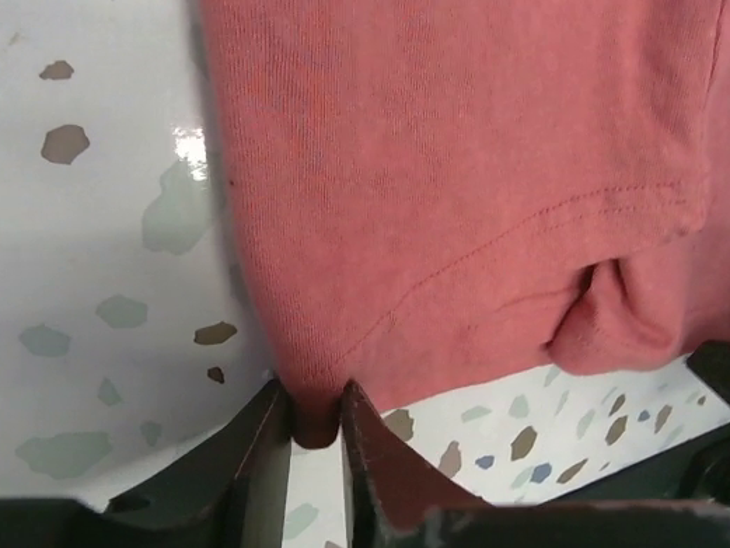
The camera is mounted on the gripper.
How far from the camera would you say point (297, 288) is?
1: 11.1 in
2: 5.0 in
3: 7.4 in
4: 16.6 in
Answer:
2: 5.0 in
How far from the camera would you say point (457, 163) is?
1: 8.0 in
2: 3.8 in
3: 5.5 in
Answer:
3: 5.5 in
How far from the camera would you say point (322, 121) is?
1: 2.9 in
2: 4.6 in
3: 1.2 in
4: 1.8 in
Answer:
2: 4.6 in
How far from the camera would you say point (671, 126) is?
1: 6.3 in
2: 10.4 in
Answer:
1: 6.3 in
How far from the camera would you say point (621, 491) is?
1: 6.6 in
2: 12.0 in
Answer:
2: 12.0 in
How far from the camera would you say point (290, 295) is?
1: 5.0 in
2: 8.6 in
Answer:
1: 5.0 in
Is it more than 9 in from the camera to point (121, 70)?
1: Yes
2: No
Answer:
2: No
